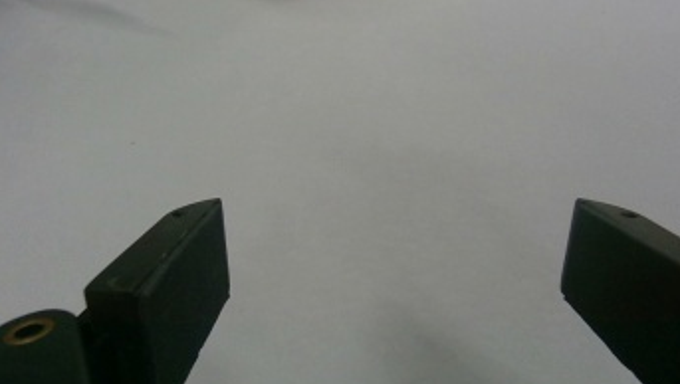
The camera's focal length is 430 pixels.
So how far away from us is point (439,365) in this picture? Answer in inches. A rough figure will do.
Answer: 5 inches
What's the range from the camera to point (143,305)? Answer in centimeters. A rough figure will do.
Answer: 6 centimeters
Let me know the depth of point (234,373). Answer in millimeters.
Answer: 138 millimeters
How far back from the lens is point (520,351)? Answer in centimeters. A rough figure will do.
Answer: 14 centimeters
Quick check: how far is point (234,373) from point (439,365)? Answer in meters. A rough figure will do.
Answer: 0.07 meters
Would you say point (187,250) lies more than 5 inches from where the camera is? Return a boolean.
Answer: false
